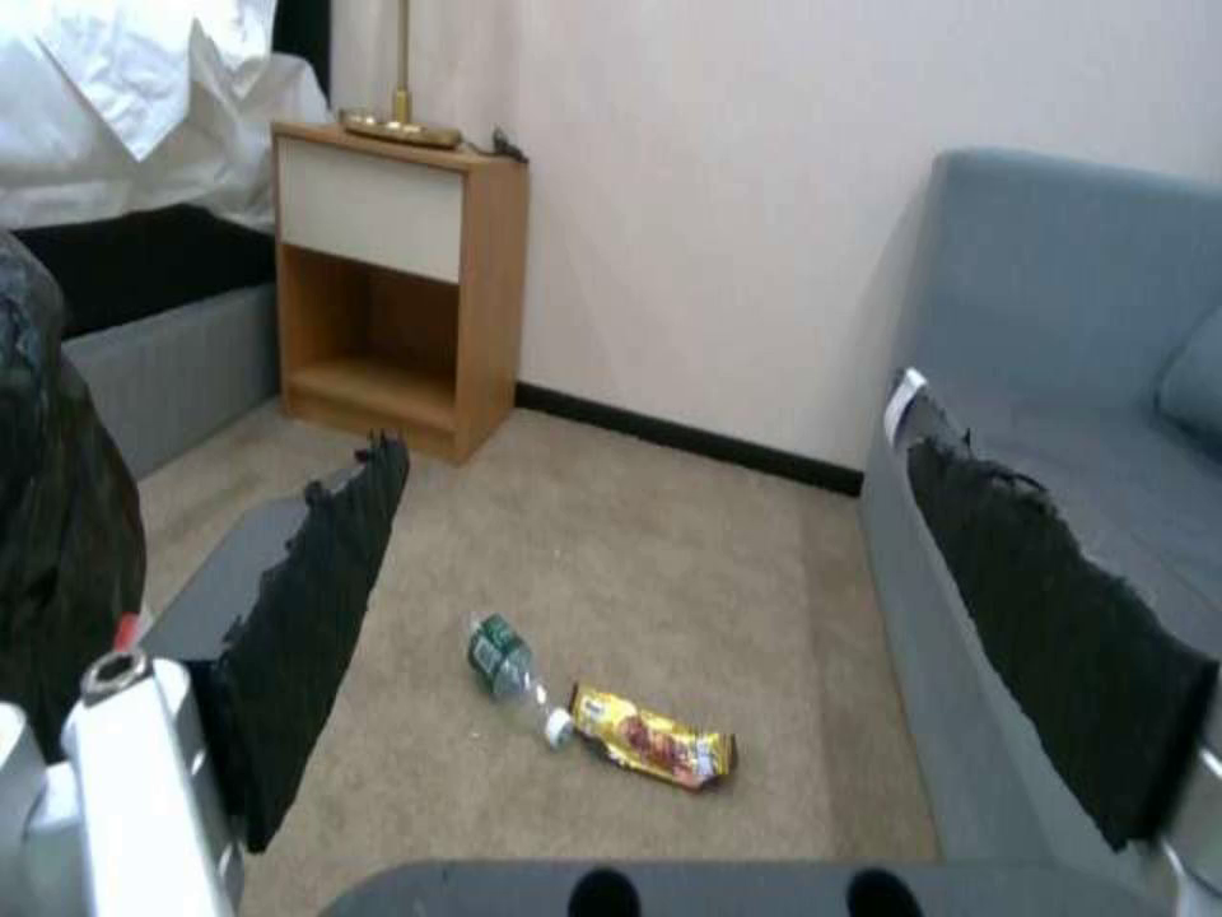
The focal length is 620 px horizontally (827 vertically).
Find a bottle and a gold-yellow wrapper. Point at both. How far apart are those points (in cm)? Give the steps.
Bottle: at (498, 653), depth: about 76.0 cm
Gold-yellow wrapper: at (647, 743), depth: about 74.5 cm
Gap in the image plane: about 19.7 cm
Depth gap = 76.0 - 74.5 = 1.5 cm
Straight-line distance = sqrt(gap in the image plane^2 + depth gap^2) = sqrt(19.7^2 + 1.5^2) = 19.8 cm
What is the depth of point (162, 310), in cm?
105.7
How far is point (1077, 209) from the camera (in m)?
1.037
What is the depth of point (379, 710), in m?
0.743
